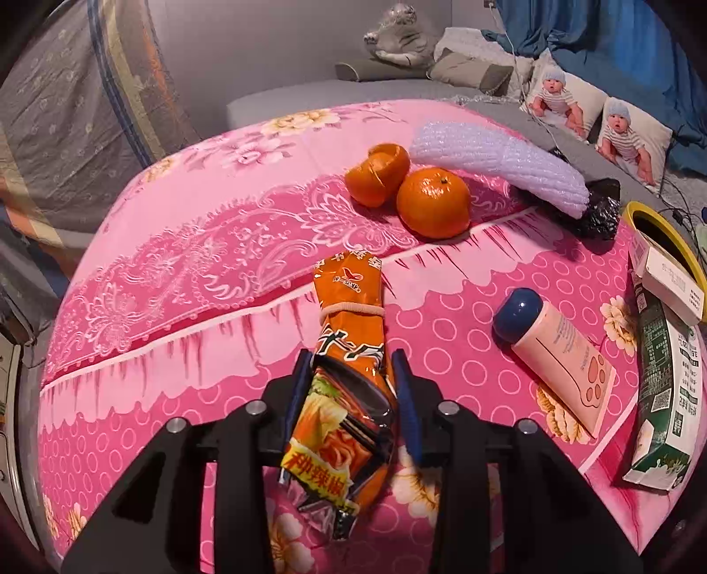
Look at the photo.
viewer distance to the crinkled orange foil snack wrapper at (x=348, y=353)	11.1 cm
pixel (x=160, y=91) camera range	70.9 cm
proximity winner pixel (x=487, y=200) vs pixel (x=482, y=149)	pixel (x=482, y=149)
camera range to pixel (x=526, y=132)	75.5 cm
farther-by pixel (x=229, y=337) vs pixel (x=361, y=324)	2.5 cm
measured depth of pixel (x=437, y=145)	18.9 cm
